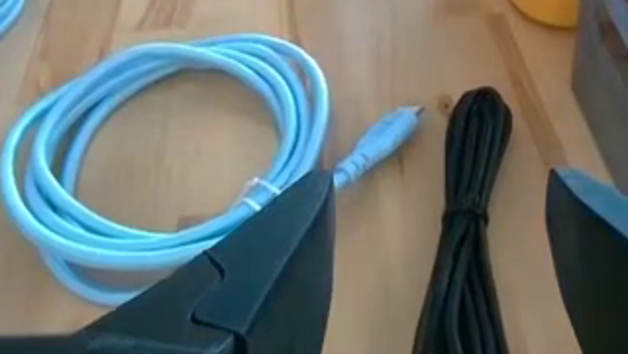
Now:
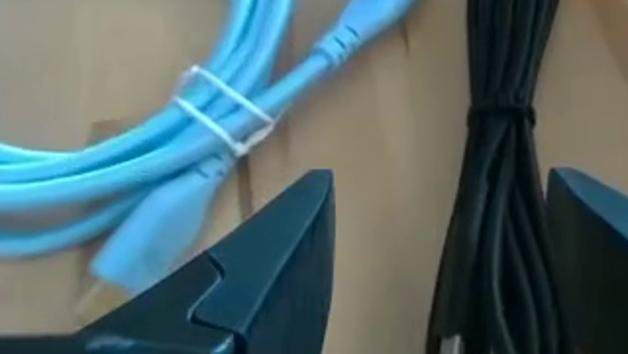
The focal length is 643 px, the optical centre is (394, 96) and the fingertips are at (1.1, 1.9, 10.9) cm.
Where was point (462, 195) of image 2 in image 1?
[435, 270]
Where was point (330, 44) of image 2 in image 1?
[349, 165]
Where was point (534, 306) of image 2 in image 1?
[479, 335]
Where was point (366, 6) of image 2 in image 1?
[374, 140]
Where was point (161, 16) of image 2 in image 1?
[231, 143]
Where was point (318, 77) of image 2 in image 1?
[341, 187]
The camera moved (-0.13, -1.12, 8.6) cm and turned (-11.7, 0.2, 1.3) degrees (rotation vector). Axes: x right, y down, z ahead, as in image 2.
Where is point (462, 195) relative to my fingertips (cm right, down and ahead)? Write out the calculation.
Match in image 1: (435, 270)
Lens distortion: small
With the camera's turn undone = (435, 270) rotated by (11.7, -0.2, -1.3) degrees = (434, 134)
Parallax in y = 134 - 195 = -61 px
Pixels from centre = 134 - 96 = 38 px
Depth = (focal length · move down - pixels from centre · move ahead) / parallax = (643 · (-1.12) - 38 · 8.6) / (-61) = (-720.16 - 326.8) / (-61) = -1046.96 / (-61) = 17.2 cm
Right of the camera = (x - centre x) · depth / focal length = (462 - 394) · 17.2 / 643 = 1.8 cm
Down from the camera = (y - centre y) · depth / focal length = (195 - 96) · 17.2 / 643 = 2.6 cm
From the fingertips = (right, down, depth) - fingertips = (1.8, 2.6, 17.2) - (1.1, 1.9, 10.9) = (0.7, 0.7, 6.3) cm
If I closed now, would that point be between the fingertips? no
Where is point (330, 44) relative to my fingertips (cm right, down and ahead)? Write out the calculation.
Match in image 1: (349, 165)
Lens distortion: small
With the camera's turn undone = (349, 165) rotated by (11.7, -0.2, -1.3) degrees = (347, 34)
Parallax in x = 347 - 330 = 17 px
Pixels from centre = 347 - 394 = -47 px
Depth = (focal length · move right - pixels from centre · move ahead) / parallax = (643 · (-0.13) - (-47) · 8.6) / 17 = (-83.59 - (-404.2)) / 17 = 320.61 / 17 = 18.9 cm
Right of the camera = (x - centre x) · depth / focal length = (330 - 394) · 18.9 / 643 = -1.9 cm
Down from the camera = (y - centre y) · depth / focal length = (44 - 96) · 18.9 / 643 = -1.5 cm
From the fingertips = (right, down, depth) - fingertips = (-1.9, -1.5, 18.9) - (1.1, 1.9, 10.9) = (-3.0, -3.4, 8.0) cm
If I closed now, would that point be between the fingertips? no
